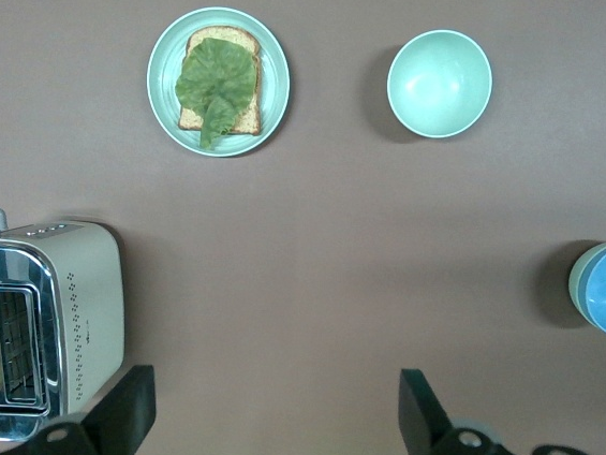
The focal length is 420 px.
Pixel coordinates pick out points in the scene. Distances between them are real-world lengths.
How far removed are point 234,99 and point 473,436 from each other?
21.21 inches

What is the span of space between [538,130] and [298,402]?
554mm

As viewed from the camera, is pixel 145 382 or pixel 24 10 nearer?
pixel 145 382

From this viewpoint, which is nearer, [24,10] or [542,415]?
[24,10]

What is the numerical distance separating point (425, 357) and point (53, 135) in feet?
2.180

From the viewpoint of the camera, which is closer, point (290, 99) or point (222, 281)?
point (290, 99)

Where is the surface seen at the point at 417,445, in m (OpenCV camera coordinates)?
(0.034, 0.066, 0.123)

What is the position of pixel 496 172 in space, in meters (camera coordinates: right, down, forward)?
(0.283, -0.081, 0.607)

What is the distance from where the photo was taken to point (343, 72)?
1.950ft

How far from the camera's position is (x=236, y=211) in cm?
62.9

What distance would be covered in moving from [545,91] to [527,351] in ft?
1.285

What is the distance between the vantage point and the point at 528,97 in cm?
59.0

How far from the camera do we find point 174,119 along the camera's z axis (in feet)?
1.965

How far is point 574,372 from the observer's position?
0.646 m

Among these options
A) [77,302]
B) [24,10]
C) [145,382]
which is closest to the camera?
[145,382]

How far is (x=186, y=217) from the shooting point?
63.3cm

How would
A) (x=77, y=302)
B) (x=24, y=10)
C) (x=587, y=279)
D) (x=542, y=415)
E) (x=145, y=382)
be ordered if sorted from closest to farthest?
(x=145, y=382) < (x=77, y=302) < (x=587, y=279) < (x=24, y=10) < (x=542, y=415)

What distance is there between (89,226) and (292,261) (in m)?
0.300

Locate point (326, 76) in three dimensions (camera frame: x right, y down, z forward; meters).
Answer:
(0.034, -0.215, 0.596)

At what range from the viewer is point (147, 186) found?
0.628m

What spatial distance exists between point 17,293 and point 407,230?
527 mm

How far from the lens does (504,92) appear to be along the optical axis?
591mm

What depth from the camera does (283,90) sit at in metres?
0.581
